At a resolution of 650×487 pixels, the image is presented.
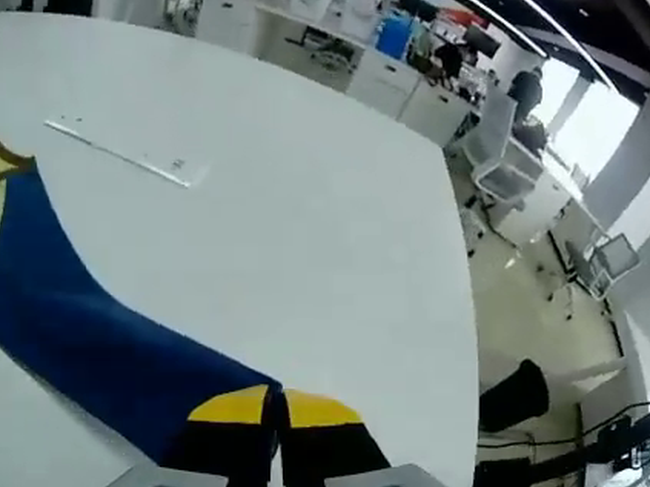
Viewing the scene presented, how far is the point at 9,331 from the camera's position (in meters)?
0.177

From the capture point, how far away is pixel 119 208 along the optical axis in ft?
1.047

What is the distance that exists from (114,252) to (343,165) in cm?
41.2

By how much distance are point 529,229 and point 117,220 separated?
9.361 ft

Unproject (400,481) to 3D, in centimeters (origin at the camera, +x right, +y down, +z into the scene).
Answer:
(1.8, 5.0, 5.5)

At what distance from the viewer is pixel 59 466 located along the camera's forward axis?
13.8 centimetres

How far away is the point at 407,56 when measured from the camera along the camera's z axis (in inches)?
76.67

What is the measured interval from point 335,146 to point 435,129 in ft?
5.840

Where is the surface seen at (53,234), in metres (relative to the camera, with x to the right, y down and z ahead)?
(-0.283, -0.011, 0.254)

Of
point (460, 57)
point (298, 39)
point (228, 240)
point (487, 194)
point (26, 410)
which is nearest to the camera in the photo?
point (26, 410)

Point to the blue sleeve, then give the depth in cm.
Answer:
(100, 331), 22.1 cm

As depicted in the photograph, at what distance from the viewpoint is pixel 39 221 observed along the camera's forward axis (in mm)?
252

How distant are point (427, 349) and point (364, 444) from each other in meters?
0.335

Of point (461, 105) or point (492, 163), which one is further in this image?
point (461, 105)

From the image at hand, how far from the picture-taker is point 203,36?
1854mm

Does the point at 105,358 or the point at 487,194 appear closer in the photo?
the point at 105,358

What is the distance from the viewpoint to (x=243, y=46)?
193.9 cm

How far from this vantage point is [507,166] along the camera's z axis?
1698 mm
